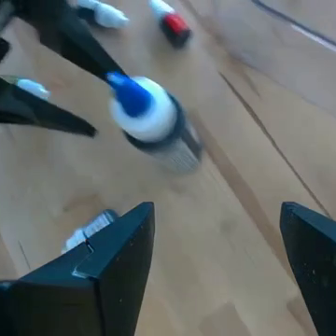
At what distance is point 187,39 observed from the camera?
0.246m

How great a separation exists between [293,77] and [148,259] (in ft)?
0.626

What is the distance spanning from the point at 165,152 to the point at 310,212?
97mm

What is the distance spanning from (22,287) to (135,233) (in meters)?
0.045

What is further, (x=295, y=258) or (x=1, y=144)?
(x=1, y=144)

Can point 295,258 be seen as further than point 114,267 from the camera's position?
Yes

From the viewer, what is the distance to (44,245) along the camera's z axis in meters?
0.250

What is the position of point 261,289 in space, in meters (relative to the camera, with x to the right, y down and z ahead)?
(0.064, 0.083, 0.203)

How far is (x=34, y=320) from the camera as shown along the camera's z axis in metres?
0.042

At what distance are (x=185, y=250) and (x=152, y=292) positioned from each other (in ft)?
0.125

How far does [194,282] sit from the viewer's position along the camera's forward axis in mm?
216

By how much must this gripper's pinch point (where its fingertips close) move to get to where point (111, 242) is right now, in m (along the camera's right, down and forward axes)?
(-0.034, 0.000, -0.032)

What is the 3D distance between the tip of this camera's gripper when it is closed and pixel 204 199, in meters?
0.117

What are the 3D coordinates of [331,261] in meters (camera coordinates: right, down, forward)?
(0.040, 0.023, 0.071)

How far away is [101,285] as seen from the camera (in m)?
0.062

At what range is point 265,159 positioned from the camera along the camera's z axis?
21.9cm

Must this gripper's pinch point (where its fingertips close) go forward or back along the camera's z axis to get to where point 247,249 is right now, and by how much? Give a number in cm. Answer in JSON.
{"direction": "forward", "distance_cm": 10.3}

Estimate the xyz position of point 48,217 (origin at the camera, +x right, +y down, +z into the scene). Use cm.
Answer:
(-9.5, 4.0, 25.3)

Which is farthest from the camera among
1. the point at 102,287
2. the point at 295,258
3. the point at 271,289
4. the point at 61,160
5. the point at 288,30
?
the point at 61,160

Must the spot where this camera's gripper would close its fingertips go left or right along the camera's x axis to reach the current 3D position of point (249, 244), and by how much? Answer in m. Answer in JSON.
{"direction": "right", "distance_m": 0.037}

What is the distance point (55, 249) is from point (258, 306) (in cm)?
15.8

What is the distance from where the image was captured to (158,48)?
0.846 feet

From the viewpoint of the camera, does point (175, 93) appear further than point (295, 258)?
Yes

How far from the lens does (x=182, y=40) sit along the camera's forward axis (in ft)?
0.797

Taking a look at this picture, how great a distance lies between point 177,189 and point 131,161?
44 millimetres

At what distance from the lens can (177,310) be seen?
215 mm

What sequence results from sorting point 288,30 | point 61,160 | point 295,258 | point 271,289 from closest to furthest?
point 295,258, point 271,289, point 288,30, point 61,160
